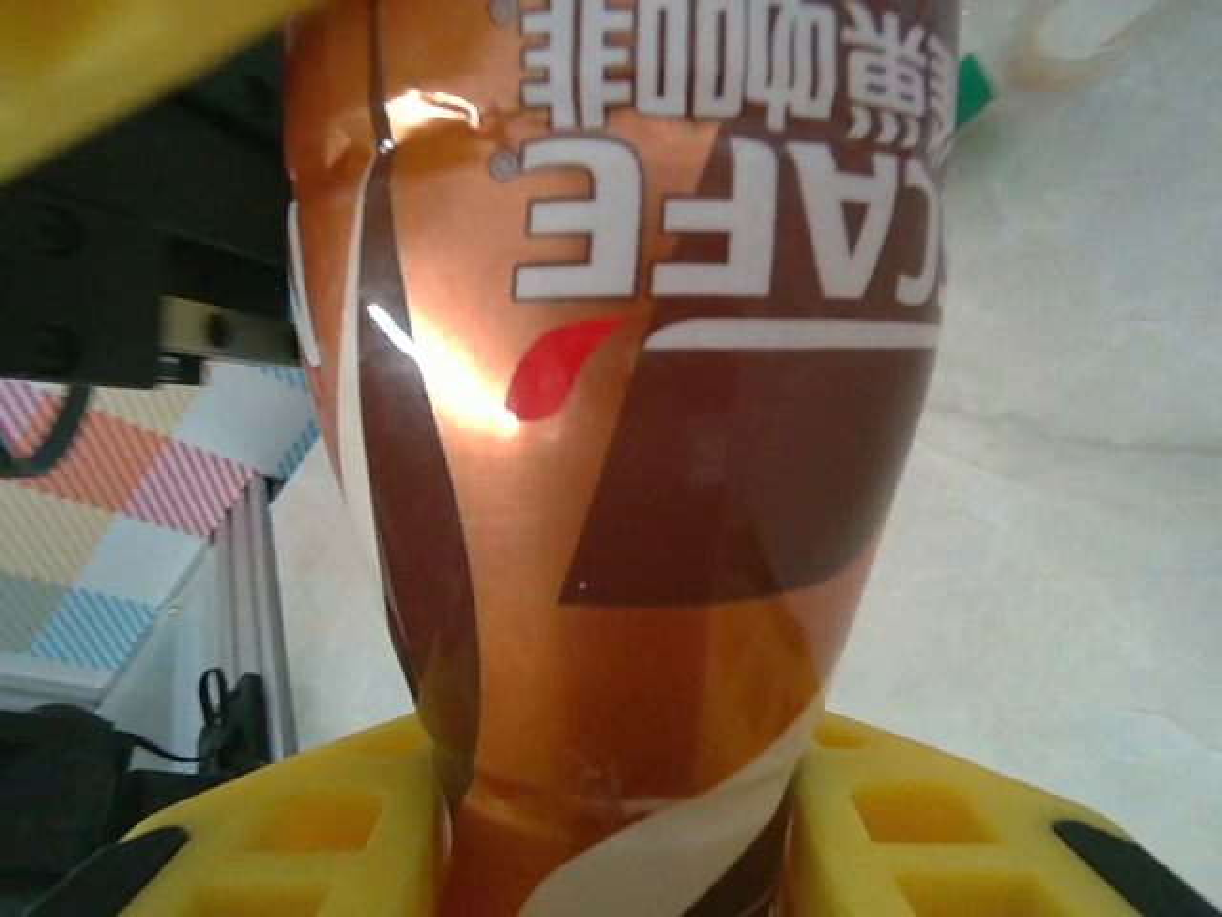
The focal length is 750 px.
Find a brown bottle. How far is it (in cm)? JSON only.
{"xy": [617, 247], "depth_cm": 5.0}
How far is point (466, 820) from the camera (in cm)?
6.6
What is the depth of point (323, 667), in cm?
44.3
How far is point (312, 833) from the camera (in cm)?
7.1
